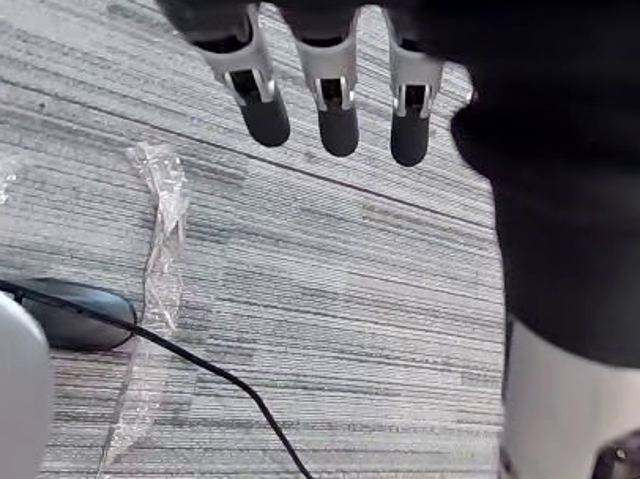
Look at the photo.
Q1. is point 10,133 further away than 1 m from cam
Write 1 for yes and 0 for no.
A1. 0

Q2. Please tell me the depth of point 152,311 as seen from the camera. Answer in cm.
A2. 58.7 cm

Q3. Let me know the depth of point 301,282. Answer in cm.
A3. 64.2 cm

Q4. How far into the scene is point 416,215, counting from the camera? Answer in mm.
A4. 691 mm

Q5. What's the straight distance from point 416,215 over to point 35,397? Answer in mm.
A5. 548 mm

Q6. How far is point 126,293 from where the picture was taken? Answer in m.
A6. 0.581 m

